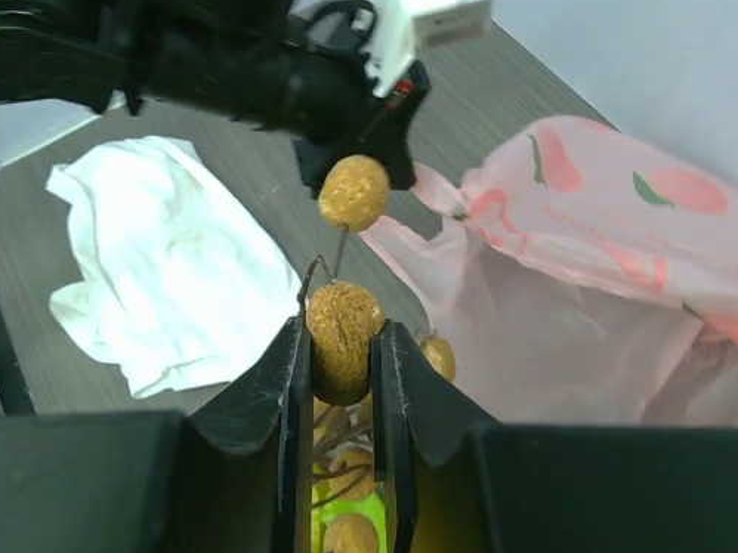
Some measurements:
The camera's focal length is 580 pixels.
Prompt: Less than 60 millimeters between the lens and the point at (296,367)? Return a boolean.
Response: false

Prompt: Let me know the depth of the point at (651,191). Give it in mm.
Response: That's 517 millimeters.

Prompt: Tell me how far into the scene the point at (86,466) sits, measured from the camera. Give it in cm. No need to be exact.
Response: 3 centimeters from the camera.

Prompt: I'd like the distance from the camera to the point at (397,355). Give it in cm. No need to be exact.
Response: The depth is 11 centimeters.

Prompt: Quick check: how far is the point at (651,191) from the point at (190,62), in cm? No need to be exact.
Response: Best guess: 42 centimeters.

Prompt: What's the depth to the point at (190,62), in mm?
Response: Its depth is about 264 millimeters.

